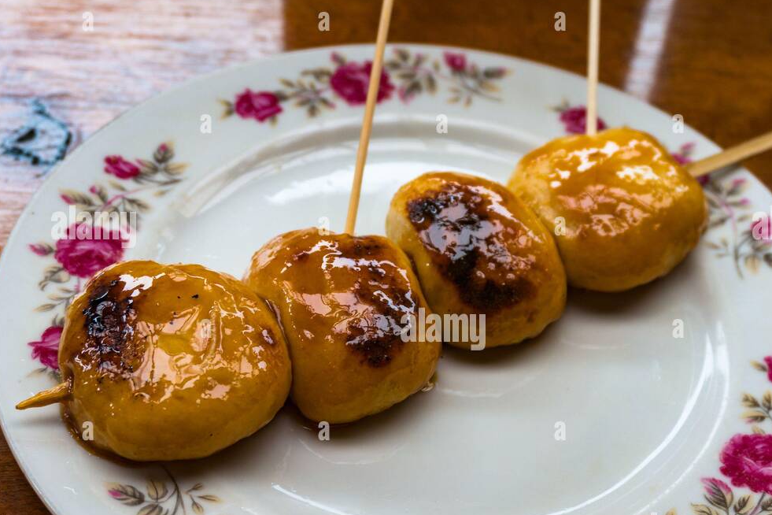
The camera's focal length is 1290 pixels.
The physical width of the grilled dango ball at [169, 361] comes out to 4.7 centimetres.
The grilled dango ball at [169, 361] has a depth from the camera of 26.0 centimetres.
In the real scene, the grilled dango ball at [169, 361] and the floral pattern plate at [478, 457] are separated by 7.4 centimetres, point to point.
